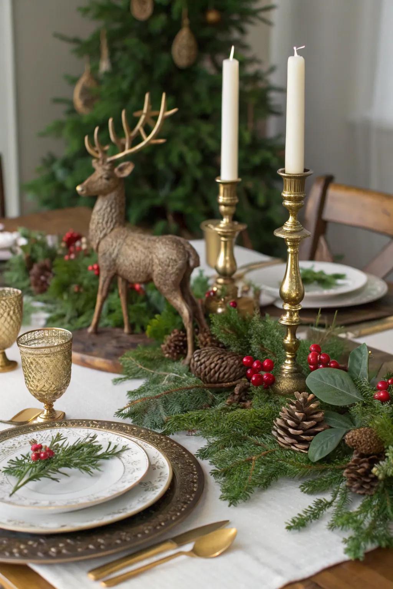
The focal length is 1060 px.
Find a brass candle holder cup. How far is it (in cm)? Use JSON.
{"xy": [291, 281], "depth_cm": 136.4}
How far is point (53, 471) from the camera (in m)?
1.204
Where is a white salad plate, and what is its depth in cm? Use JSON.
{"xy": [310, 290], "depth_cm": 183.8}
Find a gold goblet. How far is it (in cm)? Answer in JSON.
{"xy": [47, 366], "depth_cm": 135.3}
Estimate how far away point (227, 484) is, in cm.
122.8
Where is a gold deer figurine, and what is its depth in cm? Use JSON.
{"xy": [131, 243], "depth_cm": 164.8}
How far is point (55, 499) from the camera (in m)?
1.168
